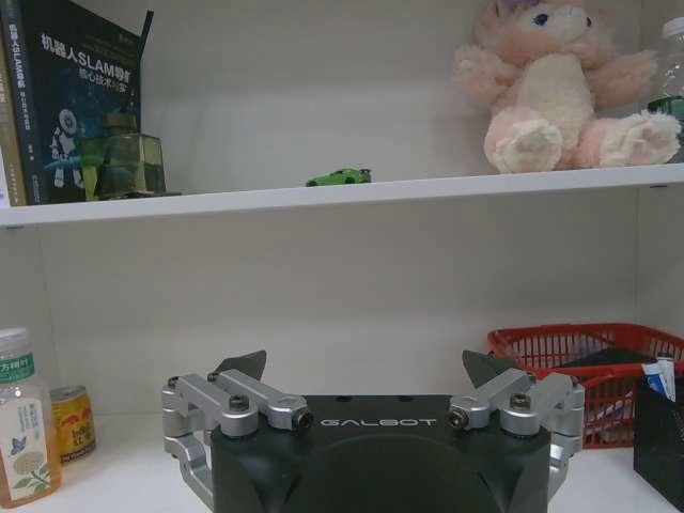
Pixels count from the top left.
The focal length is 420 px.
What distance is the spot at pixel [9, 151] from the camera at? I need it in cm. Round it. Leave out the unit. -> 48
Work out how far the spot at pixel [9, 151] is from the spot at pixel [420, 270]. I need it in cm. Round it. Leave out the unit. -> 56
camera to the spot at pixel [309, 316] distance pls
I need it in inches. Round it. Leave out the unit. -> 27
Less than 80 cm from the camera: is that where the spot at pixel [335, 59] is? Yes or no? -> yes
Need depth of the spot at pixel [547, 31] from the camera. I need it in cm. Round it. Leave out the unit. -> 53
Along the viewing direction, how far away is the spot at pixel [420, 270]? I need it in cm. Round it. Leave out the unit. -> 67
